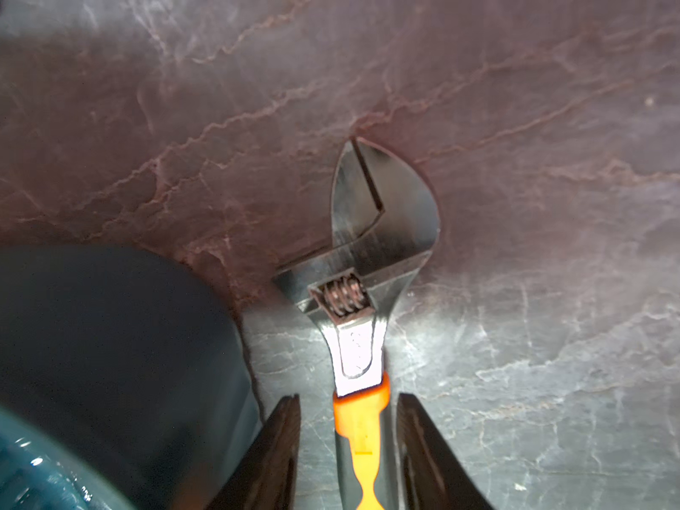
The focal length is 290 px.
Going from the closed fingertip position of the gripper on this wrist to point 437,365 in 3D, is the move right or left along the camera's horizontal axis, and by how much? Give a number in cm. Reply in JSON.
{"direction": "right", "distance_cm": 3.8}

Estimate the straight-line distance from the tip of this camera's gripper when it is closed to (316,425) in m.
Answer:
0.053

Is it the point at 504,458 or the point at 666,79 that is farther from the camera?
the point at 504,458

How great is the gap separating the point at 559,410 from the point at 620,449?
36mm

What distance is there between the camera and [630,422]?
4.63 inches

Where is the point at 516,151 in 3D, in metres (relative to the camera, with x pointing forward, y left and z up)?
(0.084, -0.052, 0.029)

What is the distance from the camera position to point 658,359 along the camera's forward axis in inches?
4.12

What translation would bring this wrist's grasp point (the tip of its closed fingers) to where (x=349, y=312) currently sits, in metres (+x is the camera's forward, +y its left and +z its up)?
(0.003, -0.001, 0.031)

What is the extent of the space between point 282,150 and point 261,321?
6.4 centimetres

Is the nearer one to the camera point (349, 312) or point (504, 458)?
point (349, 312)

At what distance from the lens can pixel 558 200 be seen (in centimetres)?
8.7

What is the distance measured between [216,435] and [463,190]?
10.3cm

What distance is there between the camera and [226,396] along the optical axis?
98 mm

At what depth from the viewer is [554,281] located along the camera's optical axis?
0.320ft

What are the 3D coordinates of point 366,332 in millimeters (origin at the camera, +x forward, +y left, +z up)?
(103, -9, -26)

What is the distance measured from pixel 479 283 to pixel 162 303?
105 mm

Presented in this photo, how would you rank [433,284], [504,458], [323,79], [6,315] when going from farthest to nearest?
[504,458], [433,284], [323,79], [6,315]

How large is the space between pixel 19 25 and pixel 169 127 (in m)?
0.050

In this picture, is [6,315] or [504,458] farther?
[504,458]

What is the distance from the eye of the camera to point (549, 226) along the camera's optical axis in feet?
0.298

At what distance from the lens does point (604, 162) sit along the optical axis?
0.082 meters

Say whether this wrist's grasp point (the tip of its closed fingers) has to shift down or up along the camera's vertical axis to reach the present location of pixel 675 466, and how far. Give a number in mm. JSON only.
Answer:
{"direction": "down", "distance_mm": 37}

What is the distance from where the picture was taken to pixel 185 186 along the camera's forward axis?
0.327 feet

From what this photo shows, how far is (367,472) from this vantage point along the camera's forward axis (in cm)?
12.4

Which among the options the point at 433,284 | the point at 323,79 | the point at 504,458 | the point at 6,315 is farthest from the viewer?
the point at 504,458

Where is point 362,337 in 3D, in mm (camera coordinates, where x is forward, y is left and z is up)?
(104, -8, -28)
